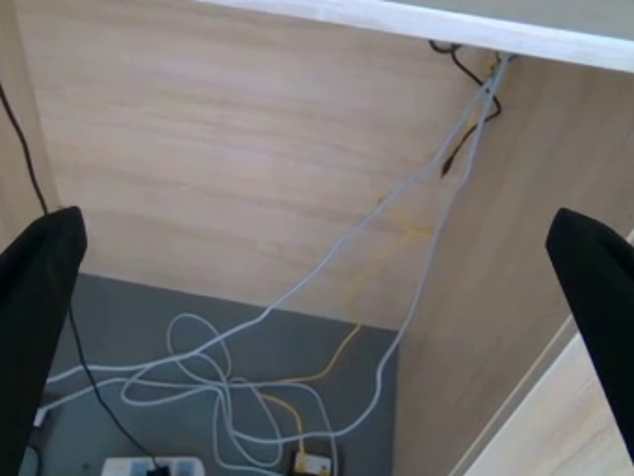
1. depth from camera for pixel (551, 114)
In inches, please. Answer in JSON.
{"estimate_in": 26.8}
2. depth from camera for pixel (192, 157)
In inches, please. Answer in JSON.
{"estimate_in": 40.4}
3. depth from camera for pixel (184, 300)
In inches, please. Answer in JSON.
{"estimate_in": 50.3}
4. depth from camera for pixel (445, 242)
In inches, please. Answer in JSON.
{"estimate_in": 40.9}
5. depth from camera for pixel (473, 413)
In inches, please. Answer in JSON.
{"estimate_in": 29.7}
